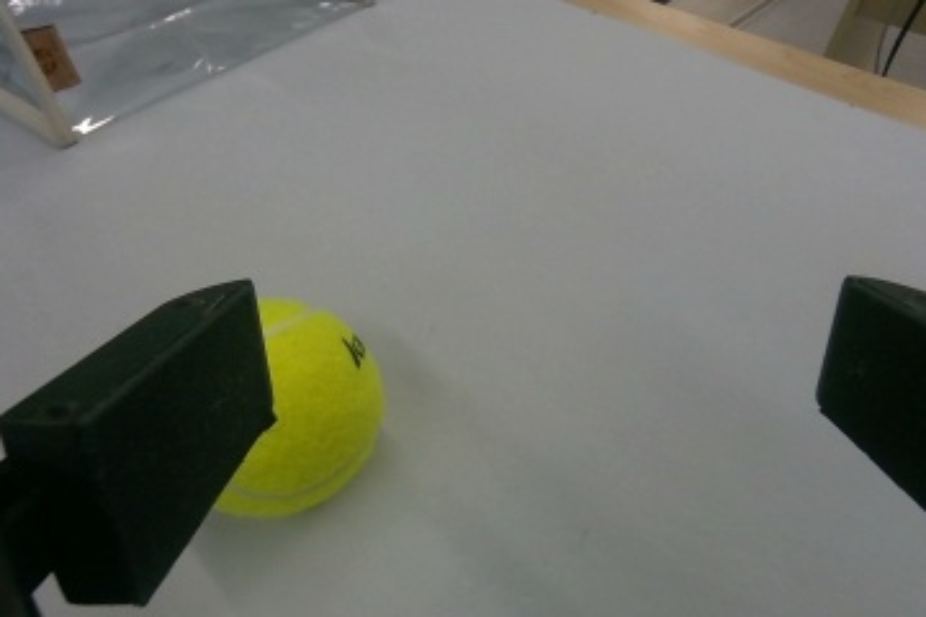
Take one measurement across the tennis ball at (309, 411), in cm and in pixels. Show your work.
Physical size ≈ 5.9 cm
Opposite edges: (288, 512), (331, 314)
Apparent size = √((331 - 288)² + (512 - 314)²) = 203 px
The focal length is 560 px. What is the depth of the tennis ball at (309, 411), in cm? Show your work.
Distance from the camera = focal length · physical size / apparent size = 560 · 5.9 / 203 = 16.3 cm
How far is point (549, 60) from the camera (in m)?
0.385
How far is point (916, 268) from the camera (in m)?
0.264
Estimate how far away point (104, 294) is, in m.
0.245
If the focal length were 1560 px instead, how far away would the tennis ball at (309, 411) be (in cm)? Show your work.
Distance from the camera = focal length · physical size / apparent size = 1560 · 5.9 / 203 = 45.3 cm
